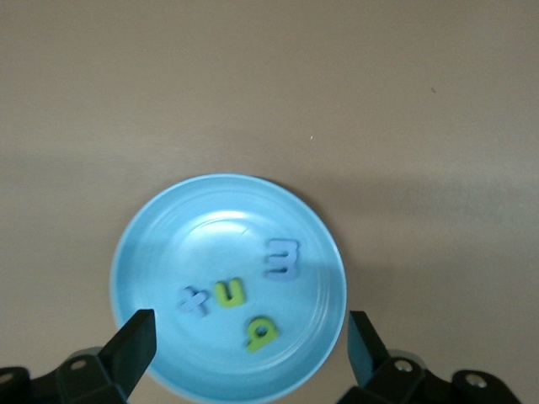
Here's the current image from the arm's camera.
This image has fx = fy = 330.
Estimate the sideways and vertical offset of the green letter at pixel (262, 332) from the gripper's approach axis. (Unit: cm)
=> 0.1 cm to the right and 6.3 cm down
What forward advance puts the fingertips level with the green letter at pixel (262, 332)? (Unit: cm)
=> 12.3 cm
